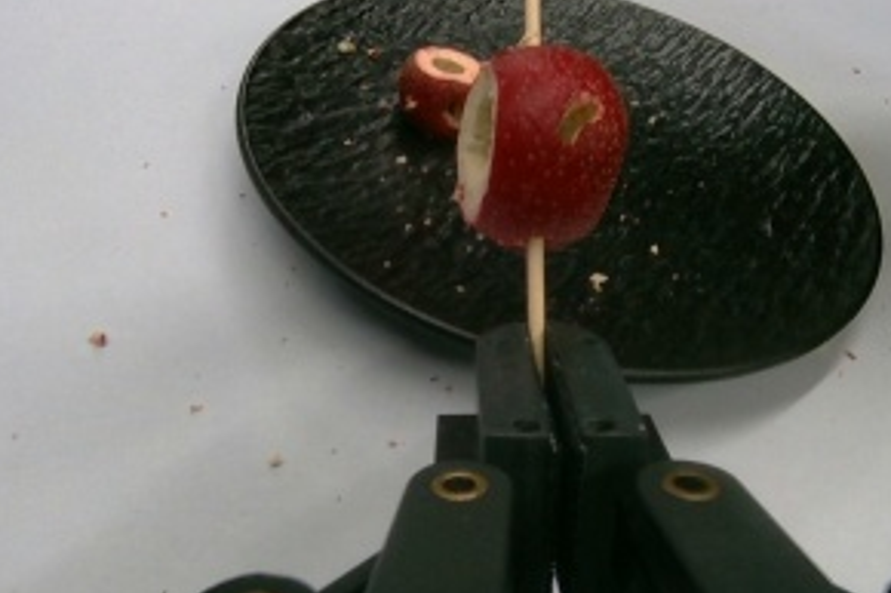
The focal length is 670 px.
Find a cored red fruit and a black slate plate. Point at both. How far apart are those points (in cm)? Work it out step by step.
Cored red fruit: pixel (545, 118), depth: about 8.7 cm
Black slate plate: pixel (735, 241), depth: about 21.1 cm
Offset across the image: about 7.5 cm
Depth offset = 21.1 - 8.7 = 12.4 cm
Total distance = sqrt(offset across the image^2 + depth offset^2) = sqrt(7.5^2 + 12.4^2) = 14.5 cm
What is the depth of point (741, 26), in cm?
34.5
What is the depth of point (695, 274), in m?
0.197
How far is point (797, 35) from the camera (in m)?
0.351
